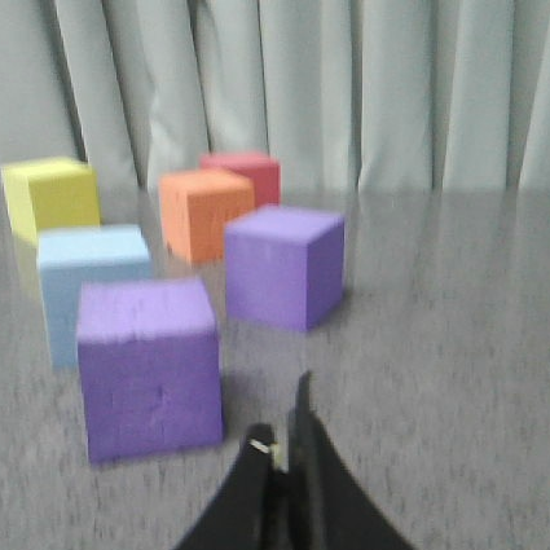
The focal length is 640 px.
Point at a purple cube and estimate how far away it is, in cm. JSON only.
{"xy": [146, 333], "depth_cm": 26.5}
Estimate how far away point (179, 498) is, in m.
0.260
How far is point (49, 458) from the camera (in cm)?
28.5
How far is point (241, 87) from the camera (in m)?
0.723
